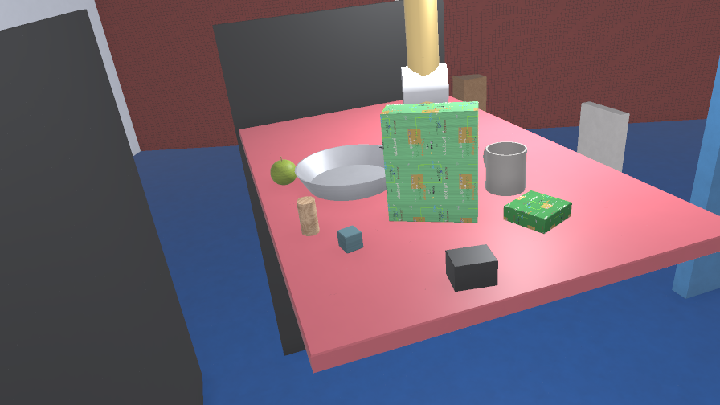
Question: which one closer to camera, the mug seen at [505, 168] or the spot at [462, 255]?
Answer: the spot at [462, 255]

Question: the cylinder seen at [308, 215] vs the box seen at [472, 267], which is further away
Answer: the cylinder

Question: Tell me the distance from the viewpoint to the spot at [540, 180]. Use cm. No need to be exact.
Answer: 102cm

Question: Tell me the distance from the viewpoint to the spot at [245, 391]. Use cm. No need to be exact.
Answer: 183cm

